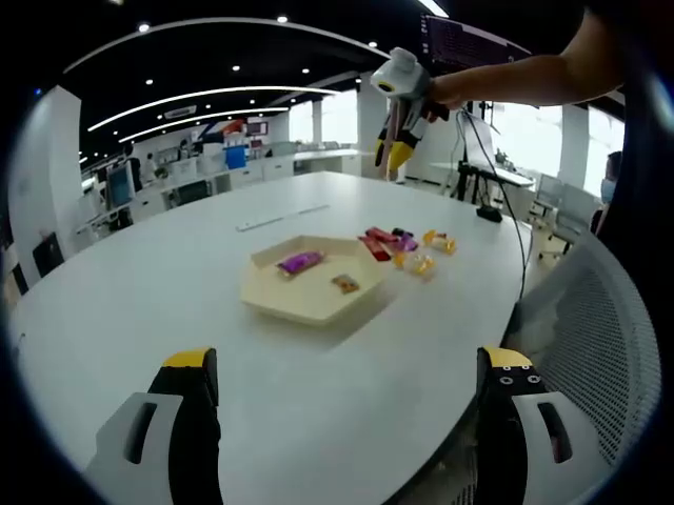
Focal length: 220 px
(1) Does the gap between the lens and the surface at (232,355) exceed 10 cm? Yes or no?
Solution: Yes
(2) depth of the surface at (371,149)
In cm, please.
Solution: 428.1 cm
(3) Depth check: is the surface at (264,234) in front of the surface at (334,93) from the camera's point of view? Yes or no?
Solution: Yes
